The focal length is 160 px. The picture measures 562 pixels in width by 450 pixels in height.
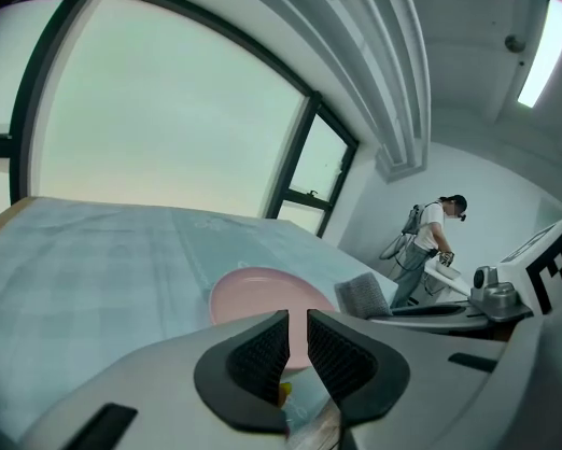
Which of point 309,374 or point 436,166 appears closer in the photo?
point 309,374

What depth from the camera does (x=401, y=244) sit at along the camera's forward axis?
1.582 metres

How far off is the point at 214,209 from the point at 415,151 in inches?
99.00

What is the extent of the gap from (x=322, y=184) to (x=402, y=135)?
3.806 ft

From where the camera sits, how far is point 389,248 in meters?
1.667

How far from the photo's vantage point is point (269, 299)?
329 millimetres

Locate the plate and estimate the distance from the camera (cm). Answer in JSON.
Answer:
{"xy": [256, 292], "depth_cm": 33.9}

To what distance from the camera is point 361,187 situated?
5.677ft

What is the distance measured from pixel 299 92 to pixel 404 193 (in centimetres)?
208.1

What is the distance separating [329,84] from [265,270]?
1.341 meters

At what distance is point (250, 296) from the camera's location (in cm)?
31.9

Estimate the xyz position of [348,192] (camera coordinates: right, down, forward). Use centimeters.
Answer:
(80.2, -40.1, 183.1)

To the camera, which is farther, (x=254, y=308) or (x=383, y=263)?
(x=383, y=263)

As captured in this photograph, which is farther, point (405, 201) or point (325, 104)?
point (405, 201)

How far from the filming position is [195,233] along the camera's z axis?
1.712 ft

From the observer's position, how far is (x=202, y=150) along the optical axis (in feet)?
3.057

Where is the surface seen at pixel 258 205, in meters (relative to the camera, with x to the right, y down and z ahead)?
(-0.191, -0.172, 1.396)

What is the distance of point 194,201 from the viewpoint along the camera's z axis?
1.034 m
